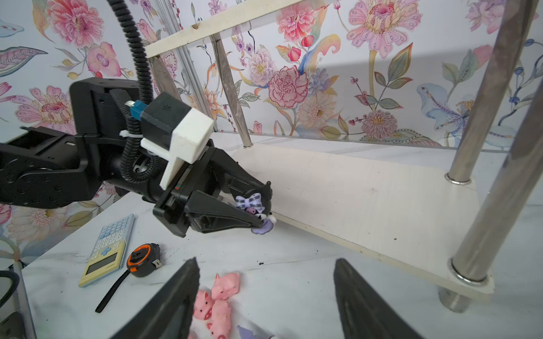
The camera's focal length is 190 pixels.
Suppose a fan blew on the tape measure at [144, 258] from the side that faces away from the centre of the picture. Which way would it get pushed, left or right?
right
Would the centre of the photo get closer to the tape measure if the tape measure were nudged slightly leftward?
no
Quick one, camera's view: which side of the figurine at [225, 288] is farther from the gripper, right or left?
left
